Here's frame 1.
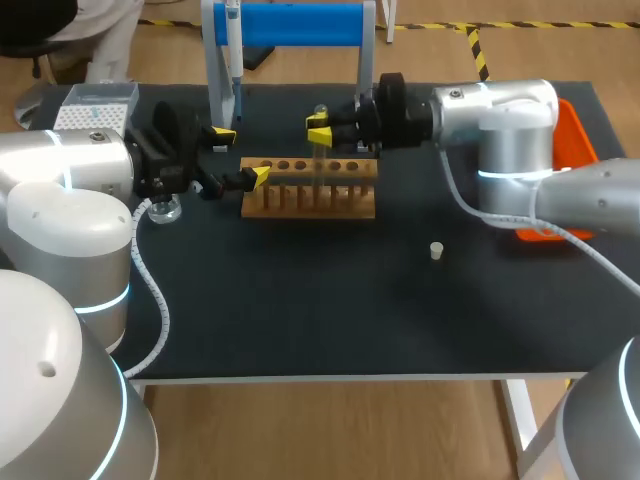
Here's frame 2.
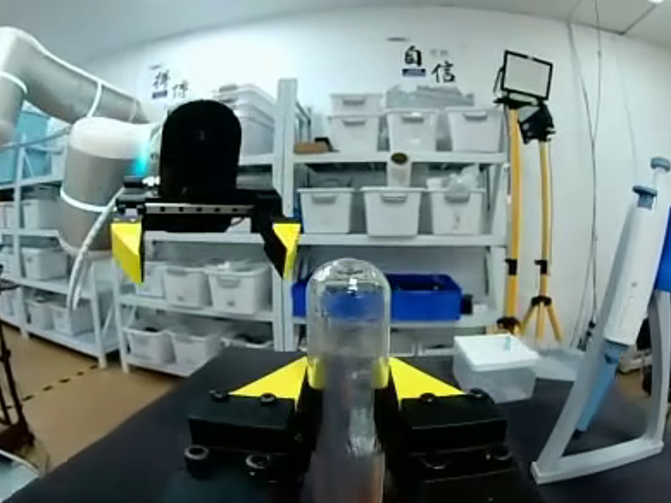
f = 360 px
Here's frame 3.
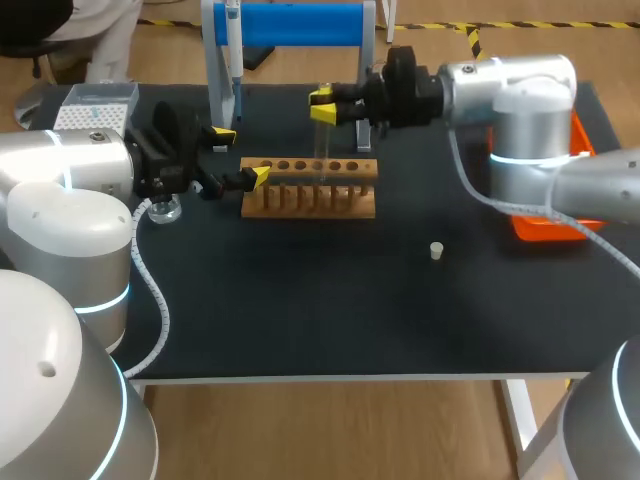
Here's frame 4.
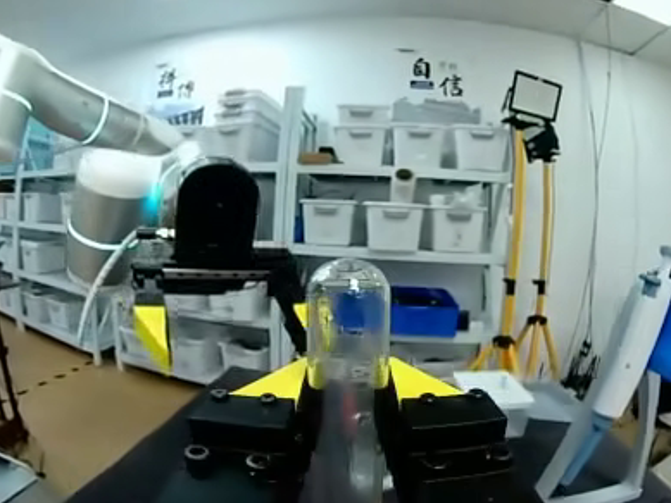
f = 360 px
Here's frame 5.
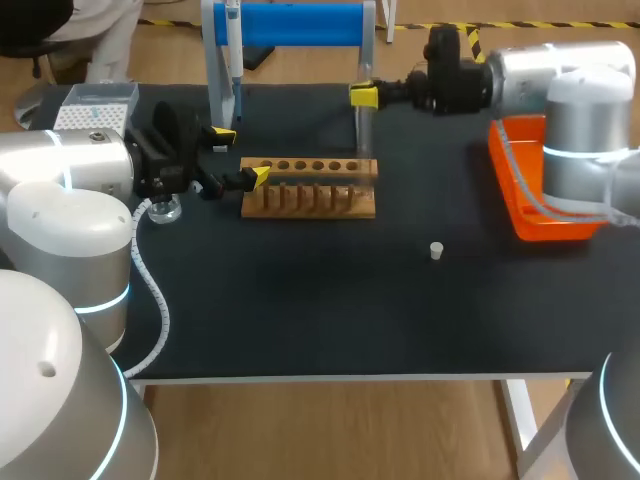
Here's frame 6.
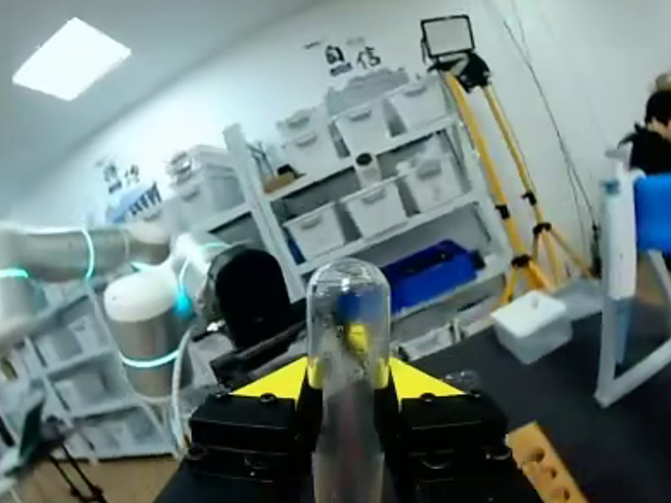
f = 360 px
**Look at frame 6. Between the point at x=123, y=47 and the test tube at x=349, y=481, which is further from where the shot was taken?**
It would be the point at x=123, y=47.

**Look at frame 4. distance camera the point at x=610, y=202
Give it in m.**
2.0 m, roughly.

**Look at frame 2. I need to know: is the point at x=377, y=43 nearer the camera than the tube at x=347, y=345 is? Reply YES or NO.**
NO

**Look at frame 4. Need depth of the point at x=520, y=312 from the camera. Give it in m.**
The depth is 2.1 m.

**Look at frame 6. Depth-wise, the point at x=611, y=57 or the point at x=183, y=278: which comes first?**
The point at x=183, y=278 is in front.

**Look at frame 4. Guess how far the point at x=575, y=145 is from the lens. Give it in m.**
It's 2.1 m away.

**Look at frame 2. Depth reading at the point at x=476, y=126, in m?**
Estimated at 1.7 m.

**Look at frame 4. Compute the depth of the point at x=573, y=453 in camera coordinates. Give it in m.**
The depth is 0.2 m.

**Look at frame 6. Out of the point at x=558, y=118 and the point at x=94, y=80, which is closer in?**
The point at x=94, y=80, it seems.

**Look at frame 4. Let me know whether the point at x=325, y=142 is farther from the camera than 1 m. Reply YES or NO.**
YES

